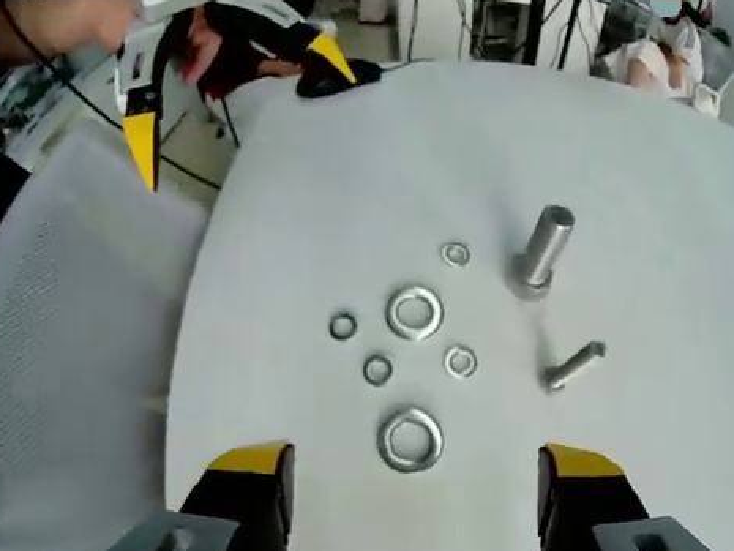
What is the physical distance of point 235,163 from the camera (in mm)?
325

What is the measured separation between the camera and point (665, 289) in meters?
0.187

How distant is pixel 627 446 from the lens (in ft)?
0.450

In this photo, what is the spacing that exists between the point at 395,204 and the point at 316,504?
21.5cm

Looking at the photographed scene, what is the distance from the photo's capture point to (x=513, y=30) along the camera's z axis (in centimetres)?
190.7

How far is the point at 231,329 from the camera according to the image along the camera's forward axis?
0.716ft

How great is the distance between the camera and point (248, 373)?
0.199 metres

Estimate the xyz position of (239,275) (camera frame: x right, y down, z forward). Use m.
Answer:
(-0.097, -0.001, 0.242)

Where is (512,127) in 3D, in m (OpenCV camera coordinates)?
(0.148, -0.160, 0.306)

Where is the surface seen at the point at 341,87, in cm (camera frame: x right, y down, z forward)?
(-3.6, -23.3, 36.9)

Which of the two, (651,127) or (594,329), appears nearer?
(594,329)

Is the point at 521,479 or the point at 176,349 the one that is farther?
the point at 176,349

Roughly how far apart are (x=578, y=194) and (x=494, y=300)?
0.142 m

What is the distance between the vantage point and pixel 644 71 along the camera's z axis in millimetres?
973

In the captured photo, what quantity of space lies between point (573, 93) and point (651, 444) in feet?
1.432

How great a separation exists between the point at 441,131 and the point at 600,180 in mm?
164

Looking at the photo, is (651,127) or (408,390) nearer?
(408,390)

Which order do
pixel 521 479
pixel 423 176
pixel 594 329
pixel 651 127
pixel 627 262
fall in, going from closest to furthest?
pixel 521 479 → pixel 594 329 → pixel 627 262 → pixel 423 176 → pixel 651 127

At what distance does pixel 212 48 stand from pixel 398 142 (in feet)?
0.641

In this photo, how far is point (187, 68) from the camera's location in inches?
8.40

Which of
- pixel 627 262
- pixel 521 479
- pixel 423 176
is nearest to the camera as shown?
pixel 521 479

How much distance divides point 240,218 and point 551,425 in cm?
28.0

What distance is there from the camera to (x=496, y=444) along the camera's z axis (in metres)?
0.156
